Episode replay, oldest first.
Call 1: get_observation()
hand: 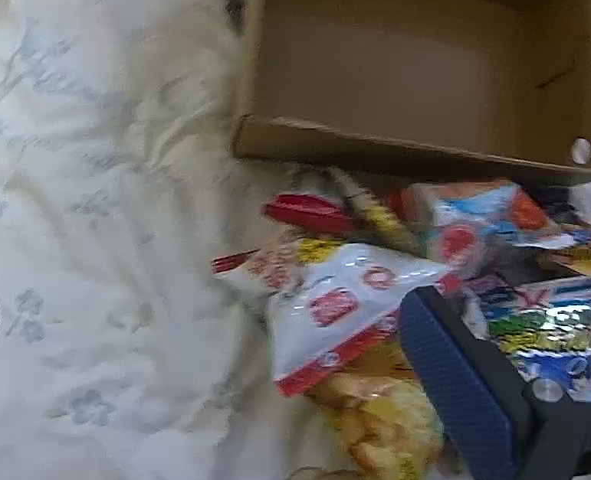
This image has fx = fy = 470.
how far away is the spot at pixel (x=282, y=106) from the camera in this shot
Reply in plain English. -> The photo places the spot at pixel (x=282, y=106) at a depth of 32.8 cm.
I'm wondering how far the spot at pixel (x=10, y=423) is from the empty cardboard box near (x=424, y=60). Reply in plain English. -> Measured in 3D, the distance from the empty cardboard box near (x=424, y=60) to the spot at pixel (x=10, y=423) is 38.1 cm.
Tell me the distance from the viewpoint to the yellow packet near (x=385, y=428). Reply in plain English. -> Looking through the camera, the yellow packet near (x=385, y=428) is about 20.3 cm away.
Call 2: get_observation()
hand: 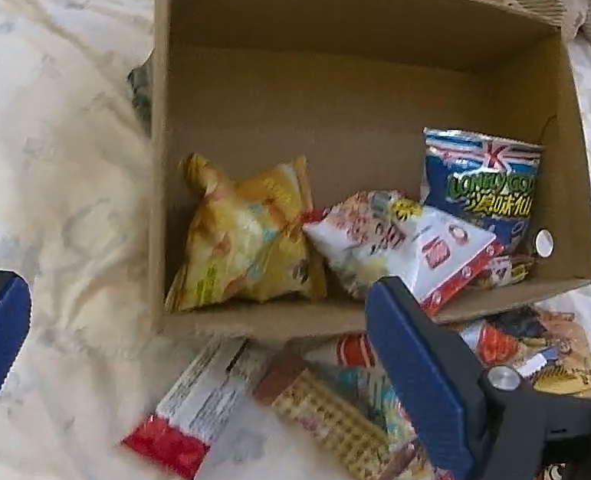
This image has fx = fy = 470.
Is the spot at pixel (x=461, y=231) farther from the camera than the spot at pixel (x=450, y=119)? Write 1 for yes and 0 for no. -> 0
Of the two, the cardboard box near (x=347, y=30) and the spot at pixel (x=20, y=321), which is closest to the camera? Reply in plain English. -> Looking at the cardboard box near (x=347, y=30) and the spot at pixel (x=20, y=321), what sits nearer the lens is the spot at pixel (x=20, y=321).
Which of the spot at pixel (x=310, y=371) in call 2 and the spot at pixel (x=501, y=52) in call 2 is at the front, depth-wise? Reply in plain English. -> Looking at the spot at pixel (x=310, y=371) in call 2 and the spot at pixel (x=501, y=52) in call 2, what sits nearer the lens is the spot at pixel (x=310, y=371) in call 2.
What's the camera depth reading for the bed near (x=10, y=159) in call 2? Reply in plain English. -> The range from the camera to the bed near (x=10, y=159) in call 2 is 28.9 cm.
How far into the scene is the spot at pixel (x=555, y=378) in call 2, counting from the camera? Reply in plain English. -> The estimated depth of the spot at pixel (x=555, y=378) in call 2 from the camera is 27.0 cm.
